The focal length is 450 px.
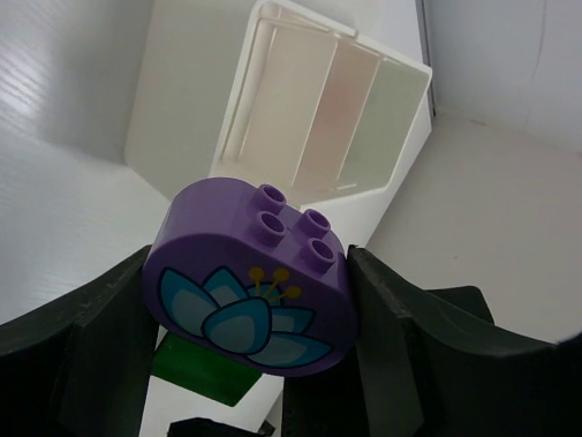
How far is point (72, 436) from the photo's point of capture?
8.1cm

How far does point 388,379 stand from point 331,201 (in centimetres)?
31.6

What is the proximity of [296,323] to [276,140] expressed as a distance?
0.930 feet

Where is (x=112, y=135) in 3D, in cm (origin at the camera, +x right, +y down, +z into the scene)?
(-11.9, -5.5, 29.5)

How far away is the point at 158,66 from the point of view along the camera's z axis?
277 mm

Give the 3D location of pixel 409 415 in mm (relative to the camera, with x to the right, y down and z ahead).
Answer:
(21, 36, 84)

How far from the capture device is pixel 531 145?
2.863 feet

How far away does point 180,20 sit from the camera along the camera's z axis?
25.8 cm

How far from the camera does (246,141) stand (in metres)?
0.407

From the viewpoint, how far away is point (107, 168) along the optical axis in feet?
0.998

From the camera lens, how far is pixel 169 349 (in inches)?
5.19

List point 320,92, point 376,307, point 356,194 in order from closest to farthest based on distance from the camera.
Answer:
point 376,307 < point 320,92 < point 356,194

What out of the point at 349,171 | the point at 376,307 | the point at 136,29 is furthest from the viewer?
the point at 349,171

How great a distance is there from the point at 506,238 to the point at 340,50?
571mm

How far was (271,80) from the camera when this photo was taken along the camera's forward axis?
0.382 m

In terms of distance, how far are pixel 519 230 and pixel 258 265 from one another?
84.0cm

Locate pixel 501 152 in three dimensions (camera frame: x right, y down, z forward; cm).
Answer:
(41.2, -12.9, 88.9)

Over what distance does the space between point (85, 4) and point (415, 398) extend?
0.851 ft

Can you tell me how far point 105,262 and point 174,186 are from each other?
0.109 m

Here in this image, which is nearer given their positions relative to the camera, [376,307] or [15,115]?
[376,307]

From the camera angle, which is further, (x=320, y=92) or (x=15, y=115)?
(x=320, y=92)

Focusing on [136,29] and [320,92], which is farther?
[320,92]

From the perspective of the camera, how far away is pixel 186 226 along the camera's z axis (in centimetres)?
11.3
